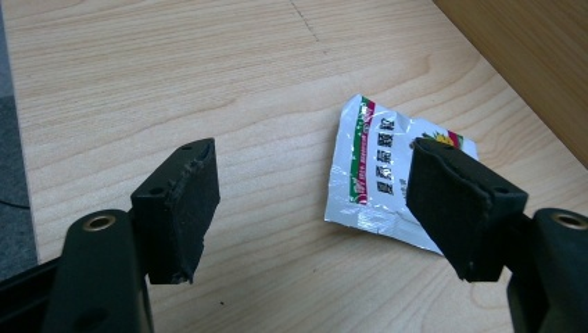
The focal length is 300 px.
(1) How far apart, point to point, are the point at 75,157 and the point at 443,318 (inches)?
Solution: Roughly 6.5 in.
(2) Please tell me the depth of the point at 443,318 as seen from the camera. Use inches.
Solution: Close to 4.8 in.
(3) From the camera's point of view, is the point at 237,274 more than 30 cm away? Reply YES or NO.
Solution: NO.
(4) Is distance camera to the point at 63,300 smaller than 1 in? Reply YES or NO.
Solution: NO.
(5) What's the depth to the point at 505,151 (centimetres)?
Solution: Somewhere near 17.2 cm.
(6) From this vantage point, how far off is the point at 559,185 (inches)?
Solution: Looks like 6.6 in.
